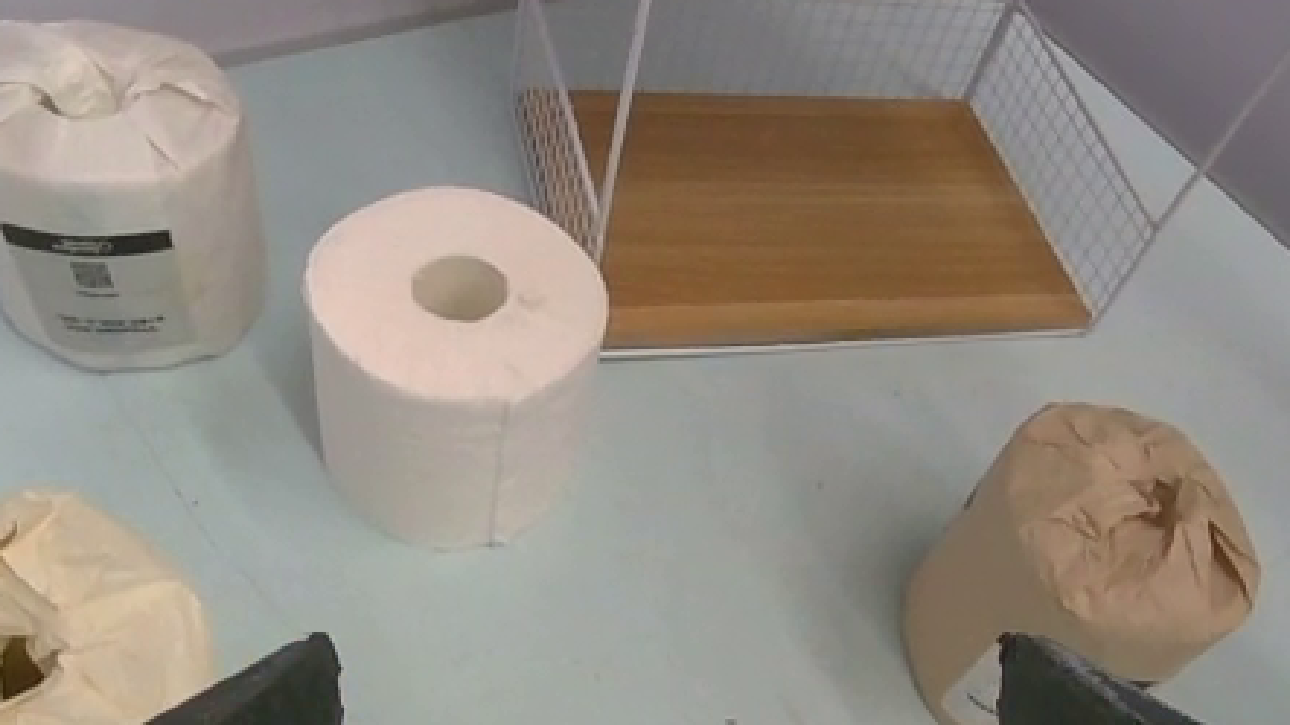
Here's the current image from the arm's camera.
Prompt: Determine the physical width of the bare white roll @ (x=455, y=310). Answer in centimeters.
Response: approx. 10.3 cm

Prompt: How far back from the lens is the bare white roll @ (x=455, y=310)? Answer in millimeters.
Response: approx. 452 mm

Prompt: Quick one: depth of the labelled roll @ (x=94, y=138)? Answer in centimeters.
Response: approx. 41.8 cm

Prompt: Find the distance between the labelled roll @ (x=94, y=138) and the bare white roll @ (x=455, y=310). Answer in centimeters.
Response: approx. 14.5 cm

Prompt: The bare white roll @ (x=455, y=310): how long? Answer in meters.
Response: approx. 0.145 m

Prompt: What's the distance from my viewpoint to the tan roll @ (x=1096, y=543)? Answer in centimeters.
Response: approx. 40.1 cm

